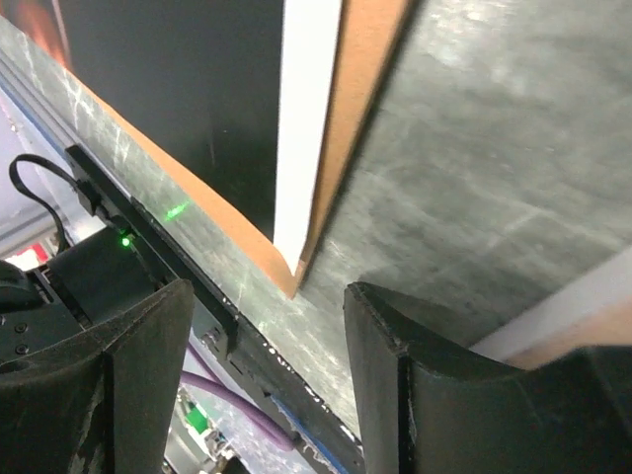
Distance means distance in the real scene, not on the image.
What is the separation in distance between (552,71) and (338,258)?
91 mm

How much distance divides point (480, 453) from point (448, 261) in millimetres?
64

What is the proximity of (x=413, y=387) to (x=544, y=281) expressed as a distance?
0.045 metres

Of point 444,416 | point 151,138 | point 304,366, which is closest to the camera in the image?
point 444,416

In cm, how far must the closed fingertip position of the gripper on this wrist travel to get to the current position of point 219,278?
11.7

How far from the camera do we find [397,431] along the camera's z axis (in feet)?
0.261

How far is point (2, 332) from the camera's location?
0.762ft

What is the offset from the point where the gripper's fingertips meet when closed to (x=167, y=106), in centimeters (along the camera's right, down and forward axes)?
(-4.4, -7.1, 2.2)

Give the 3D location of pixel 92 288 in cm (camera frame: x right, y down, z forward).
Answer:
(-14.9, 3.5, 27.4)

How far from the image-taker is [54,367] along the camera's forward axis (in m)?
0.069

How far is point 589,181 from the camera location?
7.8 centimetres

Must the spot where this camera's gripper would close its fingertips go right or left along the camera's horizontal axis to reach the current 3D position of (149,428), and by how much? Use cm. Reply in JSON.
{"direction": "left", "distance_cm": 2.3}

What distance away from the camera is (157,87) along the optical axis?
16.8cm

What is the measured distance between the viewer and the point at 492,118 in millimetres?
84

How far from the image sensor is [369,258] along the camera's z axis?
138 mm

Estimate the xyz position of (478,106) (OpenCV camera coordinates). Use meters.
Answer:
(0.031, -0.025, 0.084)

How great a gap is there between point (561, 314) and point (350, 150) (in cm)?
6.2

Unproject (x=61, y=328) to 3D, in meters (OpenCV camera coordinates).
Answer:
(-0.157, 0.056, 0.252)

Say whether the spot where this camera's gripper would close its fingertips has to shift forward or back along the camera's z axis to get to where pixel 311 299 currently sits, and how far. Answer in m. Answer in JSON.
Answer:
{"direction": "forward", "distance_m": 0.034}

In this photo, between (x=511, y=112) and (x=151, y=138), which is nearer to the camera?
(x=511, y=112)

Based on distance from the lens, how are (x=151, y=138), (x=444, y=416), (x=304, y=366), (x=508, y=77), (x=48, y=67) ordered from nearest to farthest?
(x=444, y=416), (x=508, y=77), (x=151, y=138), (x=304, y=366), (x=48, y=67)

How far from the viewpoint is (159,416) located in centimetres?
10.7

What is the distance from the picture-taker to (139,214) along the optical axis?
29.9 cm

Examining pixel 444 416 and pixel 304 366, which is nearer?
pixel 444 416

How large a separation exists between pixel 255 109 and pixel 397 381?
0.295ft

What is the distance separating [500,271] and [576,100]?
0.142ft
